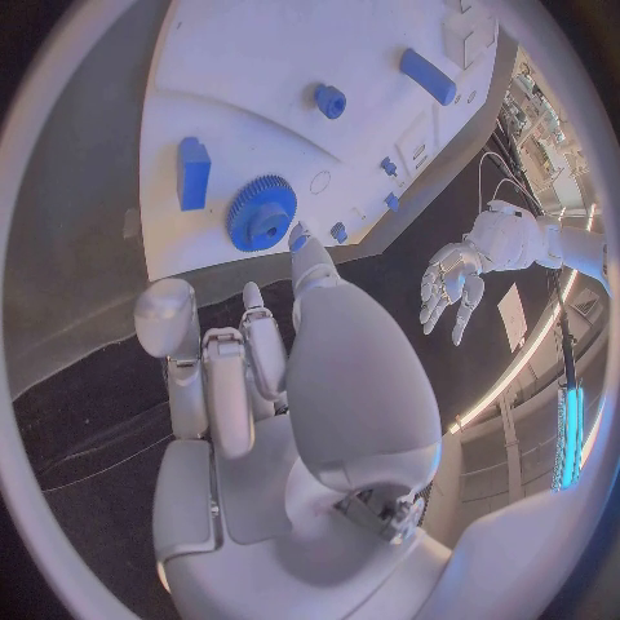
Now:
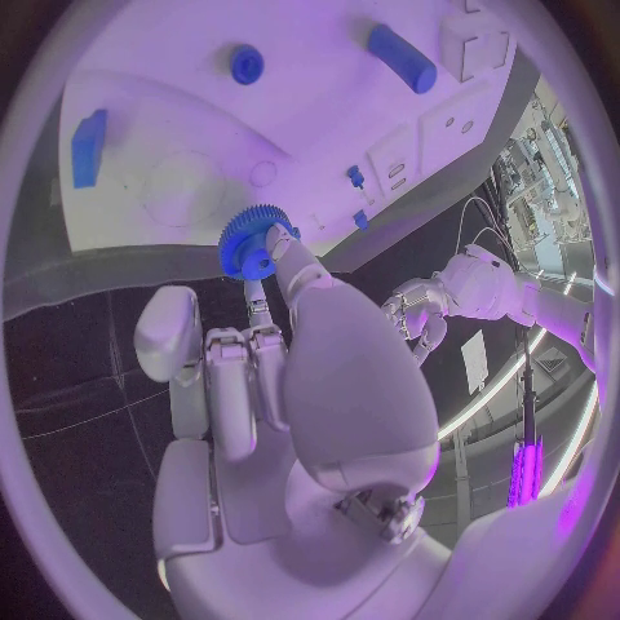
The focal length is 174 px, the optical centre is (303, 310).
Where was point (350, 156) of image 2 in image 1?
[382, 150]
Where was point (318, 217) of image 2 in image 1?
[358, 208]
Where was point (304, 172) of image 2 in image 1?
[349, 173]
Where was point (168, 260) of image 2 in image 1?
[236, 273]
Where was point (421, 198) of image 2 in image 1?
[440, 167]
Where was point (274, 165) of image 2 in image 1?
[328, 173]
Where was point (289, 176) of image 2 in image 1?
[339, 179]
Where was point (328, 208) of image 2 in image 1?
[366, 198]
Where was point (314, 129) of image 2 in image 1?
[362, 139]
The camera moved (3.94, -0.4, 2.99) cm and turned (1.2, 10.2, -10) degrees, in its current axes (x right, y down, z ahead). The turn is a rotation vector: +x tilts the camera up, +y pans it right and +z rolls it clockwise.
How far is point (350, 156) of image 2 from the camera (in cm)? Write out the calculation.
Same point in image 1: (382, 150)
Lens distortion: too large to triangulate
Depth by eye ≈ 14.7 cm
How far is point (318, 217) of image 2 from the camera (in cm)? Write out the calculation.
Same point in image 1: (358, 208)
Lens distortion: too large to triangulate
Depth by eye ≈ 23.2 cm
